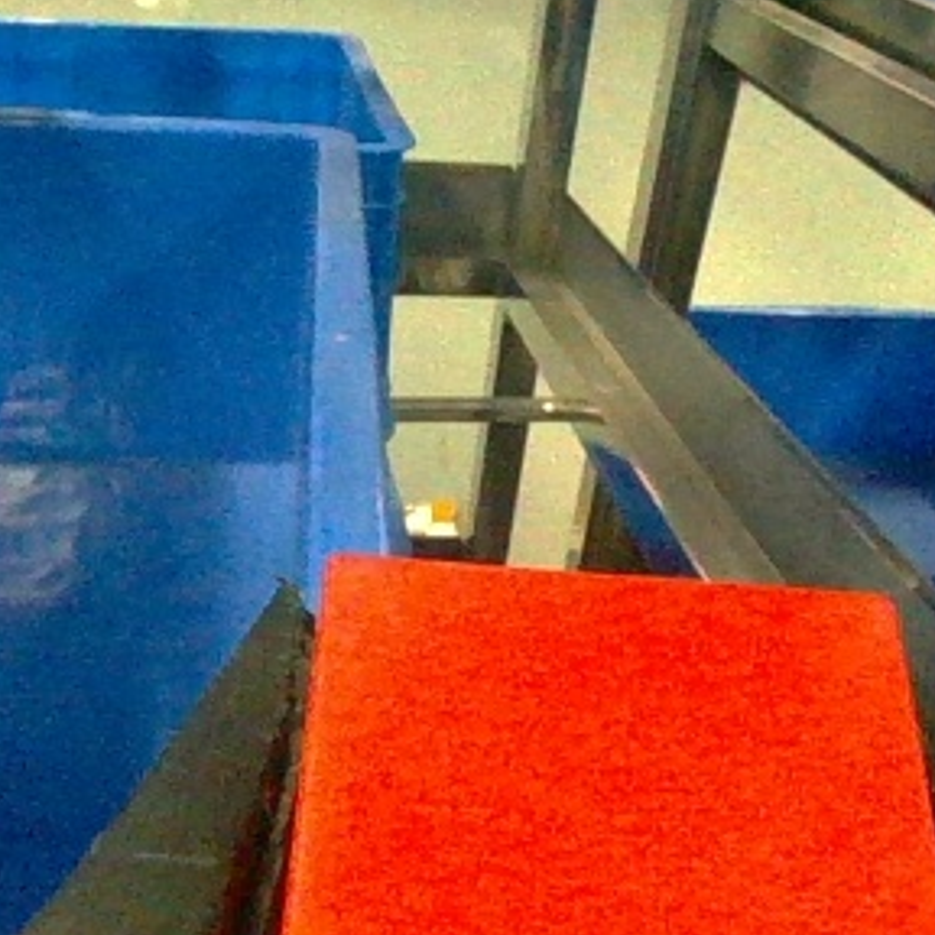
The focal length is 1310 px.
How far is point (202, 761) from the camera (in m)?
0.072
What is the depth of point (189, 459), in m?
0.631
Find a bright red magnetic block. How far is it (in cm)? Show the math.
Location: (618, 845)
Endpoints: (297, 824), (933, 824)
Span in the image = 933 - 297 = 636 px
True span ≈ 3.4 cm
Depth = focal length · true span / span in the image = 1310 · 3.4 / 636 = 7.0 cm
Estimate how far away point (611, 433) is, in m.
0.801
